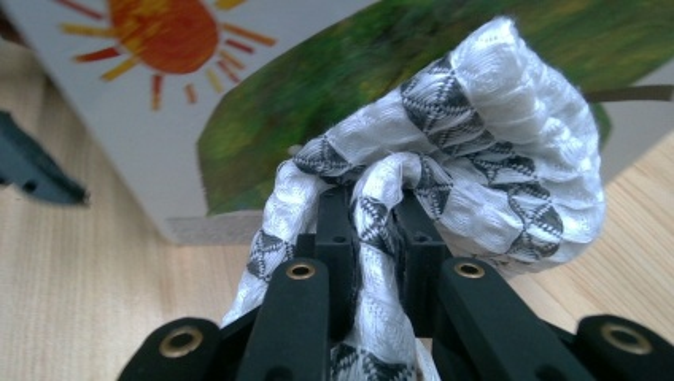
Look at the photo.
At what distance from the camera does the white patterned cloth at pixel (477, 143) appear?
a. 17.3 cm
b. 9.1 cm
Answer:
b
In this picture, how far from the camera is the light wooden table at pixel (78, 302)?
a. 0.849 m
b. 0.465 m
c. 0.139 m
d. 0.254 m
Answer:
c
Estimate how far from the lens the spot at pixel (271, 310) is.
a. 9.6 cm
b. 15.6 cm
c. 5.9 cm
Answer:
c
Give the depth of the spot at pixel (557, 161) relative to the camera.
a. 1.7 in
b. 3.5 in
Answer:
b
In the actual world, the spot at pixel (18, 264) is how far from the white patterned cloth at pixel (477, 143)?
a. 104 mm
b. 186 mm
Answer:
b
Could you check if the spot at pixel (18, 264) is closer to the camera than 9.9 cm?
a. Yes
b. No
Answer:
b
